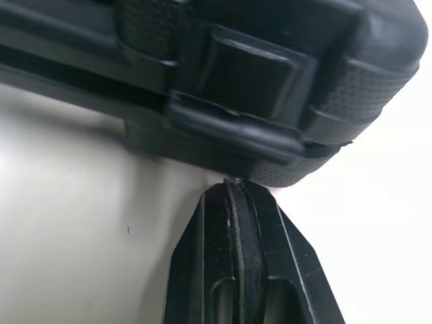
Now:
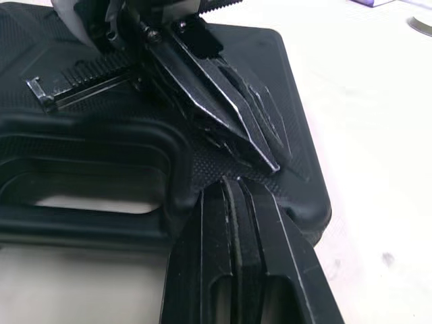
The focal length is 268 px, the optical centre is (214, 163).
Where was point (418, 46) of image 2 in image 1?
out of view
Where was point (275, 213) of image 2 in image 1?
on the gripper
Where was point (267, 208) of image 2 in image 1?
on the gripper
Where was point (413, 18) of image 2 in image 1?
out of view
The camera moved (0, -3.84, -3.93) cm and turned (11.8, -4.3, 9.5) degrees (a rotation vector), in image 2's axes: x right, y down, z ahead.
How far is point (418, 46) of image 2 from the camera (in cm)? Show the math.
Match in image 1: out of view, so can't triangulate
Depth ≈ 35.7 cm
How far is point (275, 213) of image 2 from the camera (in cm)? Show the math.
Match in image 1: it moves with the camera, so can't triangulate
Depth ≈ 7.0 cm
